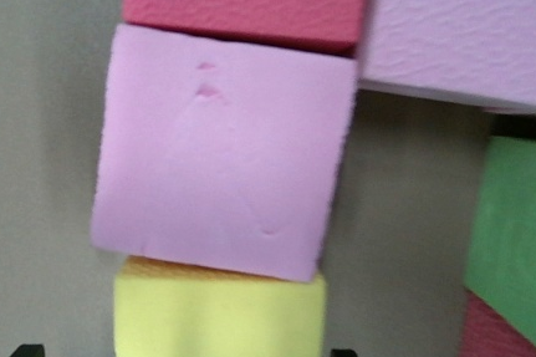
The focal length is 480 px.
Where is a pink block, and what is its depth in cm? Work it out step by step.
Position in the image: (224, 133)
Edge pixels: (103, 135), (335, 171)
Apparent size = √((335 − 103)² + (171 − 135)²) = 235 px
Real size ≈ 6.1 cm
Depth = focal length × real size ÷ apparent size = 480 × 6.1 ÷ 235 = 12.5 cm
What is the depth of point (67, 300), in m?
0.198
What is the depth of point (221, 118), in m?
0.125
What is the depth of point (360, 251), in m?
0.191
